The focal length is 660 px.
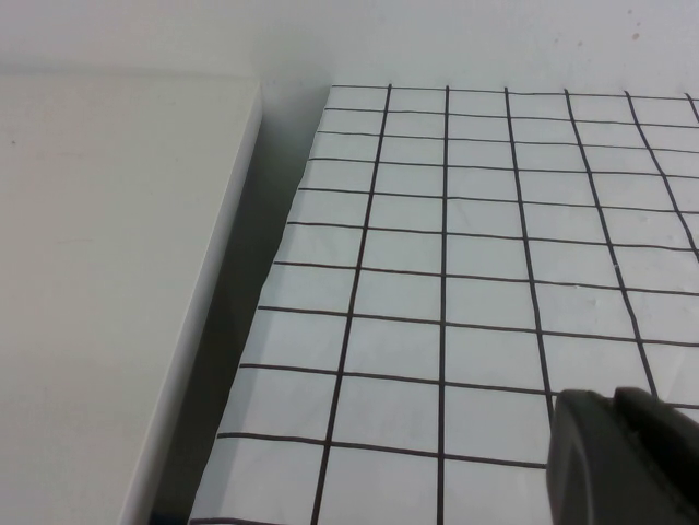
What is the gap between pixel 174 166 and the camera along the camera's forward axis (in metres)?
0.463

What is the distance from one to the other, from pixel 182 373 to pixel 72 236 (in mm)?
132

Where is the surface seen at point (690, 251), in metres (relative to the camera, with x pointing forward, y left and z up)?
(0.383, -0.199, 0.012)

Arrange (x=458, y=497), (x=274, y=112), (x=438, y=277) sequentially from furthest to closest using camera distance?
(x=274, y=112) → (x=438, y=277) → (x=458, y=497)

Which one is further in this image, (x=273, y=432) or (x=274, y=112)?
(x=274, y=112)

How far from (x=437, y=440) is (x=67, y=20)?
0.452 meters

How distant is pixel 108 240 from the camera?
0.401m

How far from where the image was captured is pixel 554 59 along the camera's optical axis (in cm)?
51.4

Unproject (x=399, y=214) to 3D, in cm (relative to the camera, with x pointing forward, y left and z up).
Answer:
(41.4, -3.4, 3.5)

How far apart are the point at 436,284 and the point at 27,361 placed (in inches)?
8.44

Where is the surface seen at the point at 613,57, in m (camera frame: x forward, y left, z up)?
(0.509, -0.205, 0.164)

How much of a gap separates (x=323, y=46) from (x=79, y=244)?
25.1 cm

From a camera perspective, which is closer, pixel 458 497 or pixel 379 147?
pixel 458 497

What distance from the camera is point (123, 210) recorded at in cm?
42.5

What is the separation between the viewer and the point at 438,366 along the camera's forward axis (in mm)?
325

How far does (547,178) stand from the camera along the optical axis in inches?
17.35

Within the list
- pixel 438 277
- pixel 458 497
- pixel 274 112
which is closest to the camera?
pixel 458 497

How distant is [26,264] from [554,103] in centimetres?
39.4

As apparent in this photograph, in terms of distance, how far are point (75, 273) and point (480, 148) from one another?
281mm

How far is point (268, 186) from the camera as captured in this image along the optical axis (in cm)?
61.9

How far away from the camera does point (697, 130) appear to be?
484mm

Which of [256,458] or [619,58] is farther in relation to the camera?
[619,58]

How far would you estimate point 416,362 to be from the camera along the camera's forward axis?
0.326 metres
